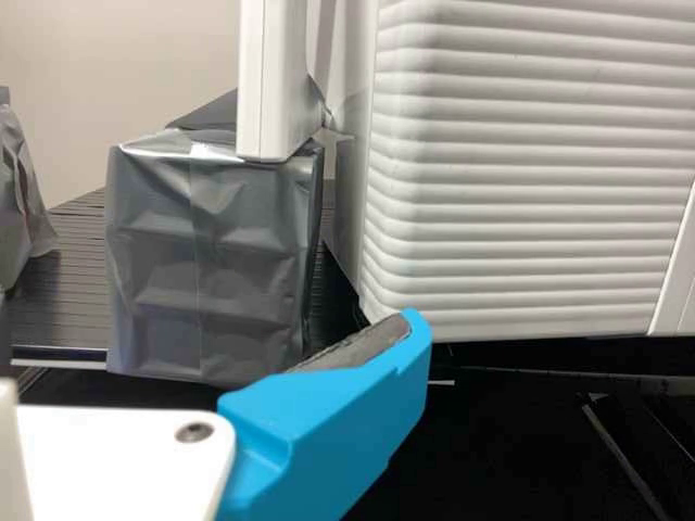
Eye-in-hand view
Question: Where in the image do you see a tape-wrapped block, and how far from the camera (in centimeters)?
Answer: (212, 261), 21 centimetres

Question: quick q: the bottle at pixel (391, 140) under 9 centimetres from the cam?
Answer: Not in the image.

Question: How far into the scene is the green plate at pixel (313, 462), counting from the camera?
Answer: No green plate in view.

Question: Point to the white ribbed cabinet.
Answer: (532, 164)

